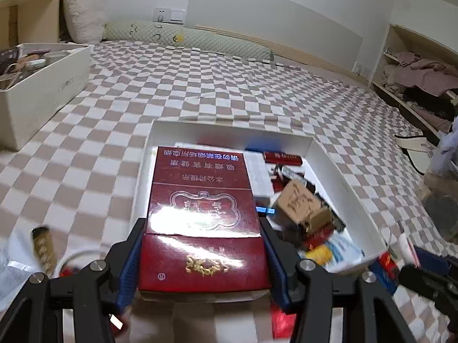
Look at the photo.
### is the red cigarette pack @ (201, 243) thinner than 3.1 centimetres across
No.

